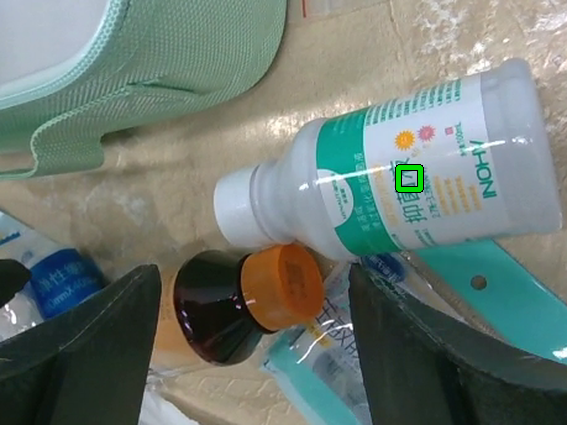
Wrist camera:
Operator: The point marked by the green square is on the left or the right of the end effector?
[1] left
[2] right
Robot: 2
